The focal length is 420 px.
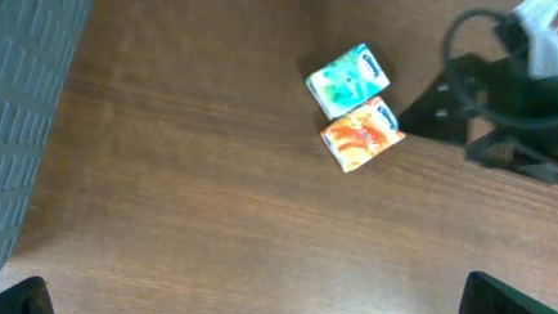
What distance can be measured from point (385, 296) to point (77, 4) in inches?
17.27

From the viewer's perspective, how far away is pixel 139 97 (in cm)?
43.9

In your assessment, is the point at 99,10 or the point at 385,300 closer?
the point at 99,10

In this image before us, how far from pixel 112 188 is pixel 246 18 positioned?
235 mm

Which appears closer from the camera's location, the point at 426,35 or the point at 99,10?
the point at 99,10

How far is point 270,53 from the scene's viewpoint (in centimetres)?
46.7

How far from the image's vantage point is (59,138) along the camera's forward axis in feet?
1.389

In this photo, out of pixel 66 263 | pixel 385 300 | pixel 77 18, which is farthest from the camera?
pixel 385 300

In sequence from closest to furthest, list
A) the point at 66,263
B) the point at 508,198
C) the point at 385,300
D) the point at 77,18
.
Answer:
the point at 77,18 < the point at 66,263 < the point at 385,300 < the point at 508,198

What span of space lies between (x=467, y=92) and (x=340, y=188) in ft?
0.633

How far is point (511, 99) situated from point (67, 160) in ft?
1.335

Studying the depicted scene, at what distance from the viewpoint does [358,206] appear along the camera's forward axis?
1.560 ft

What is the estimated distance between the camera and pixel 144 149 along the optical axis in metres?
0.438

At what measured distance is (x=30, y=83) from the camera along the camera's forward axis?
0.315m

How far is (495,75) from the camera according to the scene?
31.4cm

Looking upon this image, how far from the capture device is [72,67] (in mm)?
429

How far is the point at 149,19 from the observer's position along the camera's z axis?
44.6cm

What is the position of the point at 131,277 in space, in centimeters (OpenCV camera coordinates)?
(-15.3, 12.5, 42.9)

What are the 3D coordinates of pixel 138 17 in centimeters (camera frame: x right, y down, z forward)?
(-15.3, -15.2, 44.4)

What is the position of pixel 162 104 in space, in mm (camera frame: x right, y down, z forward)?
(-125, -56, 443)

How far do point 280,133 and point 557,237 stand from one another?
361 mm

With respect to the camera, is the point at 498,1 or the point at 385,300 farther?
the point at 498,1

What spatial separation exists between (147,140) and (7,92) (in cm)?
17.3
